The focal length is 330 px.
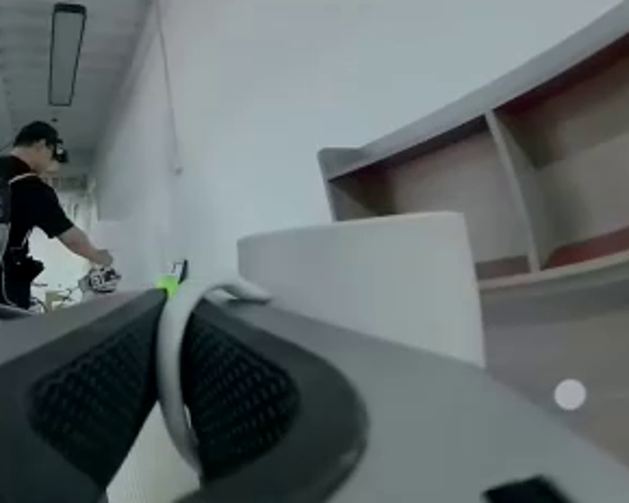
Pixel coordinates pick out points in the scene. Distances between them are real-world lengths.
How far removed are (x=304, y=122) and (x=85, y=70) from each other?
2.552 metres

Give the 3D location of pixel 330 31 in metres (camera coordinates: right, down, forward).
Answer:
(0.075, -0.514, 0.700)

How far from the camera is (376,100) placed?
670 millimetres

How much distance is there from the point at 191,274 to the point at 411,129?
120.1 centimetres

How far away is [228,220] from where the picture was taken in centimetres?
119.1

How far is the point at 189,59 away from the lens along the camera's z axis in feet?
4.143

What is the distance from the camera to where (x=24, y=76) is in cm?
180.3

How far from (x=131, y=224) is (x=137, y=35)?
5.125 ft

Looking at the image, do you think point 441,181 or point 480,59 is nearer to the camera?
point 480,59

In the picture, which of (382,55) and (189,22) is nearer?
(382,55)

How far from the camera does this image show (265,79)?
2.979 ft

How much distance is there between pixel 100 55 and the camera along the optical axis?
1.928 m

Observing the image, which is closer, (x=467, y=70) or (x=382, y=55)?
(x=467, y=70)

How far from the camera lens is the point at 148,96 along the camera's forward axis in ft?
5.804

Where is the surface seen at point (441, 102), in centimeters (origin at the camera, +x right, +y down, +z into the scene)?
(24.3, -24.6, 57.6)

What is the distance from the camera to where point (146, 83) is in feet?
5.884

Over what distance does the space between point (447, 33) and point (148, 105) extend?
190.3cm

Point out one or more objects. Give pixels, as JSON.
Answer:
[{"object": "shelf", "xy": [617, 155]}]
